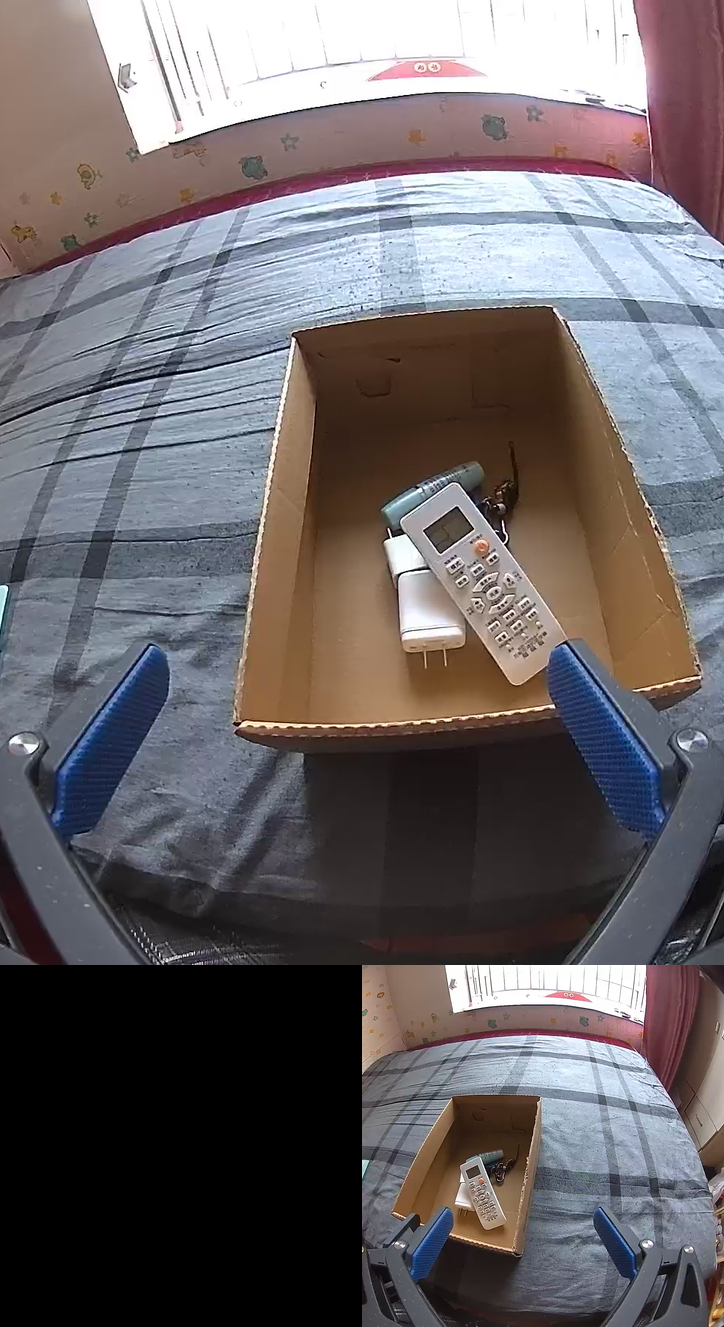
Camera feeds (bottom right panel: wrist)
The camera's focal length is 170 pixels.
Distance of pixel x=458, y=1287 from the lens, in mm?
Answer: 203 millimeters
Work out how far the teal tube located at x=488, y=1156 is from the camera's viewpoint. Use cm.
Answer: 35.9 centimeters
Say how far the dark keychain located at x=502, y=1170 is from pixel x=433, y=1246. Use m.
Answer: 0.284 meters
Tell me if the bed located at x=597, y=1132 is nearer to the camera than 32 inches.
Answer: Yes
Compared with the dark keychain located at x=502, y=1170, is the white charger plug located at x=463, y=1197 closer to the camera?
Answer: Yes
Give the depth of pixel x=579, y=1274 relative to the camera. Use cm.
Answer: 23.6 centimeters
